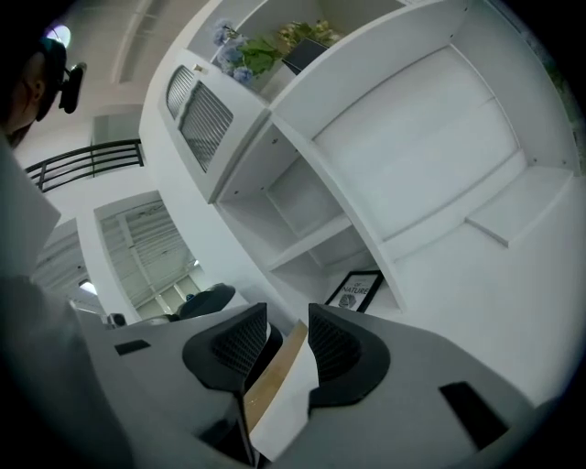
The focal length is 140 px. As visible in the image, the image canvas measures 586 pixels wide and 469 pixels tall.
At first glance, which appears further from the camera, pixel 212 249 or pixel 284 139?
pixel 212 249

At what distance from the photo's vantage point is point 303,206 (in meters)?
0.519

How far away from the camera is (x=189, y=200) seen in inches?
37.40

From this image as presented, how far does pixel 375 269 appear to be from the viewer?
0.422 meters

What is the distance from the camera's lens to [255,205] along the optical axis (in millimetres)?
474

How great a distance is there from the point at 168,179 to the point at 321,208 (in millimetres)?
1494

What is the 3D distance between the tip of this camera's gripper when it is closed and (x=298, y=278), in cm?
35.7

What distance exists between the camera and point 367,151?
14.05 inches

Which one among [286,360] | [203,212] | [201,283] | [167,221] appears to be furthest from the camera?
[201,283]

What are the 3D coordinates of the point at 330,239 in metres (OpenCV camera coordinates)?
(0.149, 0.020, 0.521)

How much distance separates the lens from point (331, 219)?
1.599ft

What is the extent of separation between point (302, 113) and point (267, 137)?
0.353 ft

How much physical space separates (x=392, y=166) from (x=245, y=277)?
0.990 meters

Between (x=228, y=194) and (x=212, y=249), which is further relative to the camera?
(x=212, y=249)

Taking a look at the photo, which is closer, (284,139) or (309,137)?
(284,139)

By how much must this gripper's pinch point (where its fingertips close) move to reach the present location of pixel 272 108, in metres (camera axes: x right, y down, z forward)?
(-0.031, -0.293, 0.102)

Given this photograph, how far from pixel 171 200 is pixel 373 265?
1700mm

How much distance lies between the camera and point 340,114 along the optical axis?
345 millimetres

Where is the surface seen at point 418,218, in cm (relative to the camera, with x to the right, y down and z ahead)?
(40.4, -5.1, 35.0)

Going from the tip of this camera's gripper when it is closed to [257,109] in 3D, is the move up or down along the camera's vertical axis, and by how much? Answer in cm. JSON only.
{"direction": "up", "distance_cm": 29.3}

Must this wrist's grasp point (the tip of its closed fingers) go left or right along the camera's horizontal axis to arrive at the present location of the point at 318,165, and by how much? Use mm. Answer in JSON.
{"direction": "right", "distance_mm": 52}

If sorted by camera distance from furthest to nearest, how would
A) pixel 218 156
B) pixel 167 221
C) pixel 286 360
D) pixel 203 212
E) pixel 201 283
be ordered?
pixel 201 283
pixel 167 221
pixel 203 212
pixel 286 360
pixel 218 156

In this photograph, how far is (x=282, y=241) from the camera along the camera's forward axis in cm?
48.3

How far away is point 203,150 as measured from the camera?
31.2 centimetres

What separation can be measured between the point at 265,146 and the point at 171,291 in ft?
22.179

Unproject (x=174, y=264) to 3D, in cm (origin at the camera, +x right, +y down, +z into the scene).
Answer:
(-367.6, 93.4, 350.1)

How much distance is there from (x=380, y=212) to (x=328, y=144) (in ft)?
0.913
